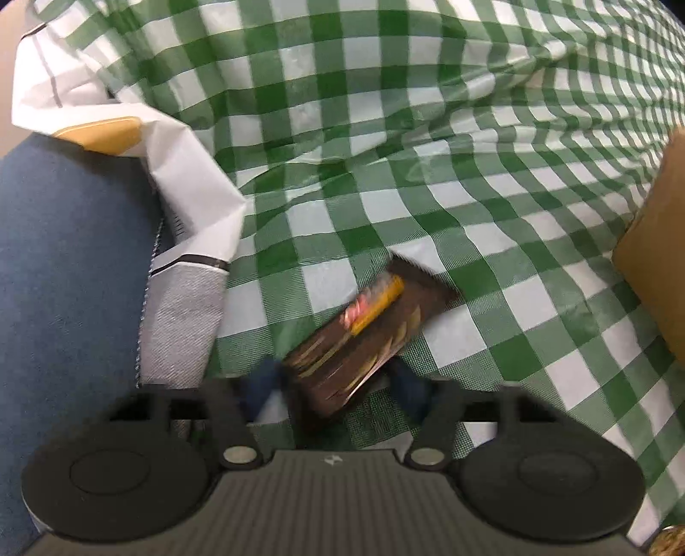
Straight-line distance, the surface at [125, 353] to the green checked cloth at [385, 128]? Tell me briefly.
About 0.278 m.
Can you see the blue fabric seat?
Yes.
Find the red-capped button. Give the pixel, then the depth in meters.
I don't see the red-capped button anywhere in the frame.
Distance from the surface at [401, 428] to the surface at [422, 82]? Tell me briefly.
~0.301 m
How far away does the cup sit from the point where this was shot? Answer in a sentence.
I can't see the cup here.
